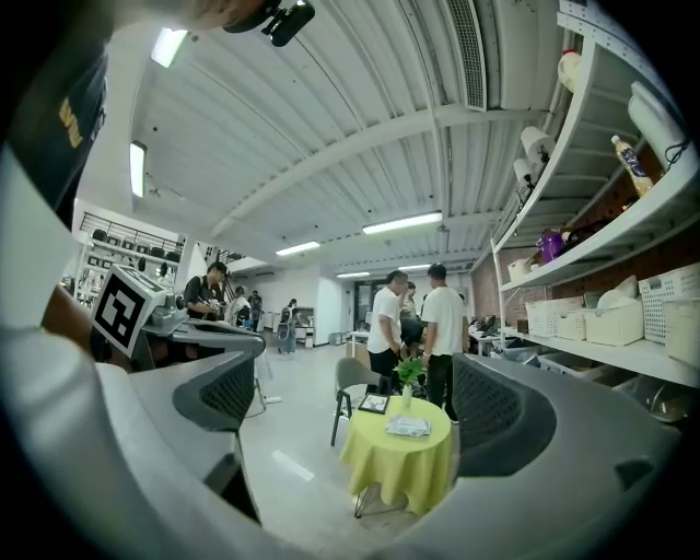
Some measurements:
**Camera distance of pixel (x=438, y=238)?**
3.69 m

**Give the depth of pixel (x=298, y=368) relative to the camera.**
3.09 m

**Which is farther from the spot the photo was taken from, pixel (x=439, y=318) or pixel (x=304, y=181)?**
pixel (x=304, y=181)

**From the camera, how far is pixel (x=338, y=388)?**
1.12 m

